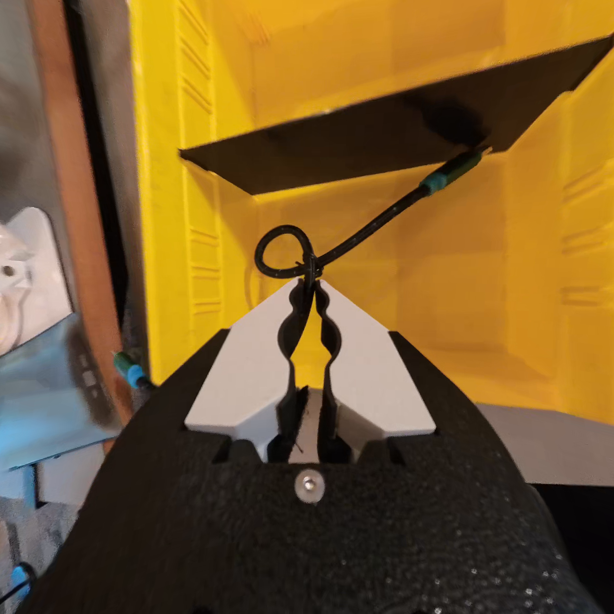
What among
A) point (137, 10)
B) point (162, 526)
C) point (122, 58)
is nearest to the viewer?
point (162, 526)

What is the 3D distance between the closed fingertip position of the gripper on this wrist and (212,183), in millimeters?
100

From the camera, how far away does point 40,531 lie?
159.5 centimetres

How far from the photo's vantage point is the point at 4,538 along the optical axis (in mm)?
1744

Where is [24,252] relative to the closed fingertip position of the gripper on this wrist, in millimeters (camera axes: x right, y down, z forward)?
(-275, -38, 98)

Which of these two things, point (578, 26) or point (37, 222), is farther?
point (37, 222)

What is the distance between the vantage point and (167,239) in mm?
147

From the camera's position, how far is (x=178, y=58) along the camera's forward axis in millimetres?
155

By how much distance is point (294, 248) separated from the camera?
22.0cm

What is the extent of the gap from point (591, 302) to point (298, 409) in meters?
0.19

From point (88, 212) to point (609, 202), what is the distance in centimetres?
37.7

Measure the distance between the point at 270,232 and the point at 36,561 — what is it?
2.75m

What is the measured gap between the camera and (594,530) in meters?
0.17

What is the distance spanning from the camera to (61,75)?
0.26 m

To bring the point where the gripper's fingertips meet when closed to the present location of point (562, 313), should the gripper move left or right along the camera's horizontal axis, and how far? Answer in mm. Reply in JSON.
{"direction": "right", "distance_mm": 123}

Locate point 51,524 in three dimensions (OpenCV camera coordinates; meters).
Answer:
(-1.535, 1.310, 1.549)

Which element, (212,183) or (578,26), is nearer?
(578,26)

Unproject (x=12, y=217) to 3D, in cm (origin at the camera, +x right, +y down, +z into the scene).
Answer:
(-31.3, -9.5, 27.4)

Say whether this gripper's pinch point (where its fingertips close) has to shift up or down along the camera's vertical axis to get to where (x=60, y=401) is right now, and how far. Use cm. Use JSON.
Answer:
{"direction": "down", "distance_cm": 10.0}

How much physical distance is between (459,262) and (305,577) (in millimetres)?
190

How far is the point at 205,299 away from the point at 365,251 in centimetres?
12.2

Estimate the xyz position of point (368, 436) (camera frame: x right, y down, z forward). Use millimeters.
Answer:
(16, 33, 66)

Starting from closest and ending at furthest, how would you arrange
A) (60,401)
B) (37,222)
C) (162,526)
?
(162,526) → (60,401) → (37,222)

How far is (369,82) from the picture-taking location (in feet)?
0.63

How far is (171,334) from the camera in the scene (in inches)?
5.87

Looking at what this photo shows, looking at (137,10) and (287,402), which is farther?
(137,10)

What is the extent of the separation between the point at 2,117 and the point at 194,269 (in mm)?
327
